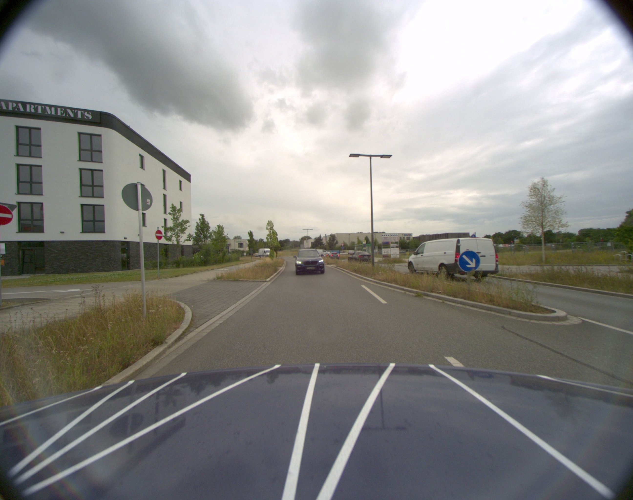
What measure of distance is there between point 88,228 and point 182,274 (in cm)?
1312

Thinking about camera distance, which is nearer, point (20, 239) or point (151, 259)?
point (20, 239)

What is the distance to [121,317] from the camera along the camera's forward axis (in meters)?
5.28

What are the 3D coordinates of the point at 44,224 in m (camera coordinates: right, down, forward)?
(-23.16, -2.36, 18.84)

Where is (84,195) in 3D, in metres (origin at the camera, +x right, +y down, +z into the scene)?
(-21.16, -5.15, 20.13)

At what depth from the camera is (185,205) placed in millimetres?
34513

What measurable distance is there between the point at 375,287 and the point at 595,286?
774 cm

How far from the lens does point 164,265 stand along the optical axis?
68.8ft

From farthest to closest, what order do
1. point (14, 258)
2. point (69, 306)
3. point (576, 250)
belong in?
point (576, 250) > point (14, 258) > point (69, 306)

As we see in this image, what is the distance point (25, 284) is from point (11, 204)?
11.6 metres

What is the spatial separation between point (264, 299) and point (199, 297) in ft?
8.28

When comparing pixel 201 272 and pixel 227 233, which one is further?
pixel 227 233

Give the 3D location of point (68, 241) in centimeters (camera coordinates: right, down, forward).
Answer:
(-2182, -100, 1942)

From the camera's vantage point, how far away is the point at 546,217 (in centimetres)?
1697

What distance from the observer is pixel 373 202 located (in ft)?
42.8

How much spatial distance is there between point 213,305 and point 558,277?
45.1ft

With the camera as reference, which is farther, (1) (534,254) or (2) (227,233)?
(2) (227,233)

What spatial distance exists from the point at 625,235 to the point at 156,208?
2002 inches

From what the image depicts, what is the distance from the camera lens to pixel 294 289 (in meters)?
9.45

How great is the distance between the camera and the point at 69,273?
63.7 ft

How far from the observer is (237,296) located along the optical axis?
8.11m

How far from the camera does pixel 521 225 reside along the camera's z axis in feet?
60.1

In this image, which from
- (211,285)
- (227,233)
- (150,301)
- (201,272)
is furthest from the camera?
(227,233)
